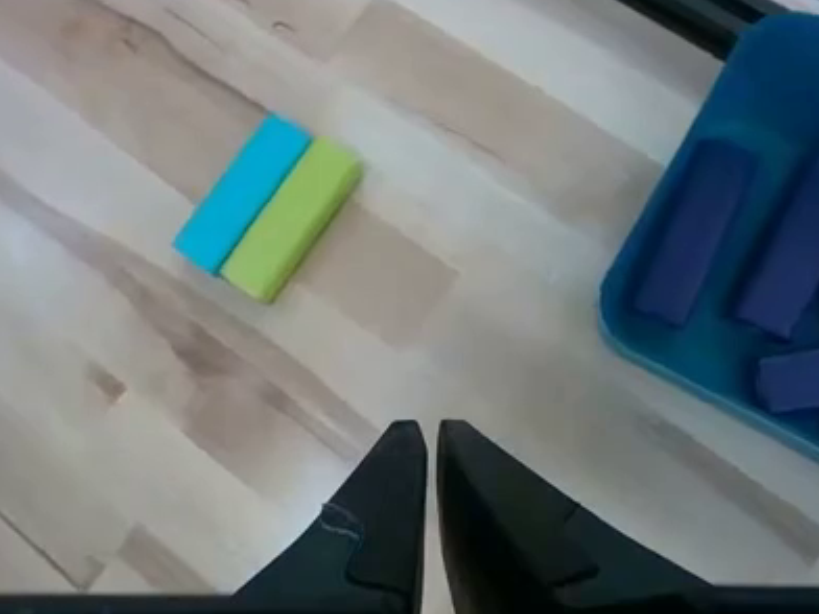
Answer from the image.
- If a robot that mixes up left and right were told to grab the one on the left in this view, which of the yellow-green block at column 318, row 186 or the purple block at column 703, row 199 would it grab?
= the purple block
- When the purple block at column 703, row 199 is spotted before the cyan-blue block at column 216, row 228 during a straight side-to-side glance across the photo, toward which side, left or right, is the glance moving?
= left
